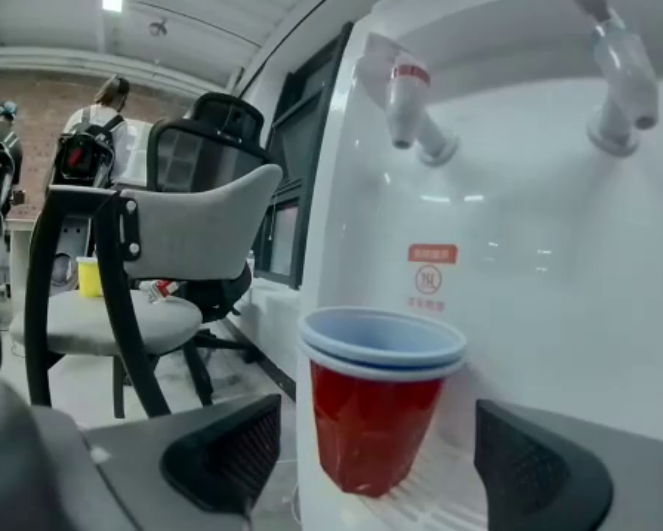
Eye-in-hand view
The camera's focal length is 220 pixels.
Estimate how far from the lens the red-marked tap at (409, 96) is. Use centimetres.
about 10.1 cm
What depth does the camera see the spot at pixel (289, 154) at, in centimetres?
about 196.6 cm
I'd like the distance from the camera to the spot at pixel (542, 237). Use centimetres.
about 8.2 cm
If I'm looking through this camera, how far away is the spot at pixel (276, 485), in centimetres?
about 46.4 cm
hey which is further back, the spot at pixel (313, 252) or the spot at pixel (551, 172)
the spot at pixel (313, 252)
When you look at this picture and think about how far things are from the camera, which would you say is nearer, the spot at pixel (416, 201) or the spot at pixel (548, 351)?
the spot at pixel (548, 351)
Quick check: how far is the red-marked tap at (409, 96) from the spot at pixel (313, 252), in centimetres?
about 12.2 cm
